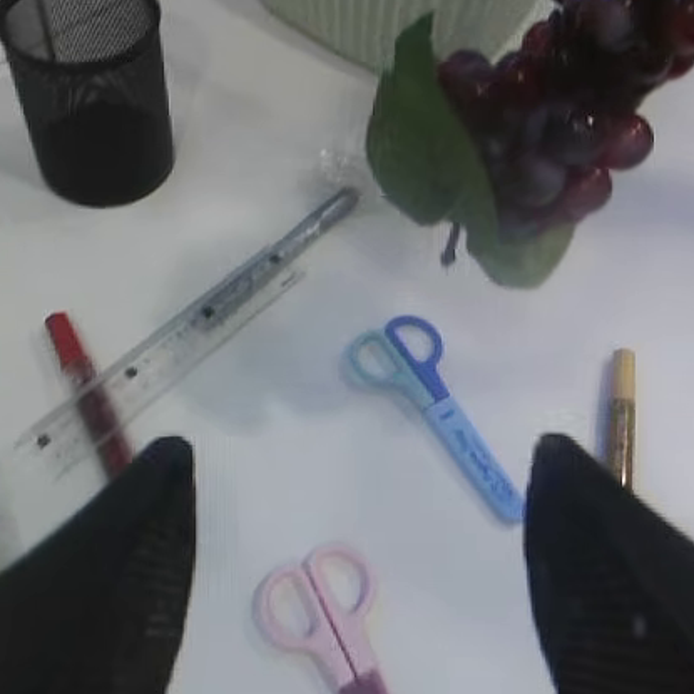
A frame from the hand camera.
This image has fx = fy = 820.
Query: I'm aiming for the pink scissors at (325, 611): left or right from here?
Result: left
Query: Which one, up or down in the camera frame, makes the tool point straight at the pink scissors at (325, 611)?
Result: down
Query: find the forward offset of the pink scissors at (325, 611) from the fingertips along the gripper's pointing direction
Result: 7.2in
